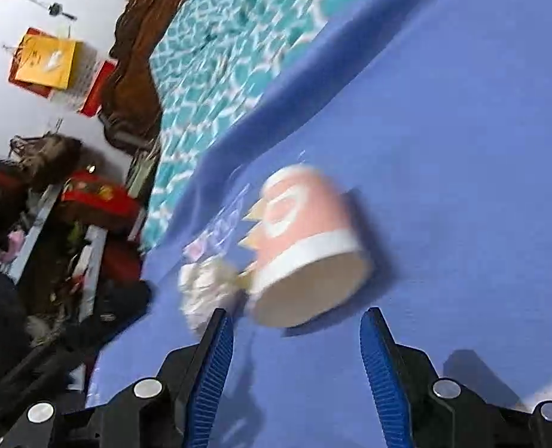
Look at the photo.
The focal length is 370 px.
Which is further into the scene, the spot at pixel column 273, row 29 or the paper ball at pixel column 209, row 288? The spot at pixel column 273, row 29
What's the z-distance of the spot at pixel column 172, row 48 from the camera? 1.707 m
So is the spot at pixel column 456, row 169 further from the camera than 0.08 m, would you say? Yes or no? Yes
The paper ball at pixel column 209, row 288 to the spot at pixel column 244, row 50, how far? 0.707 m
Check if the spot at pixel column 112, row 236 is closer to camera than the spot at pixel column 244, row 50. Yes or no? No
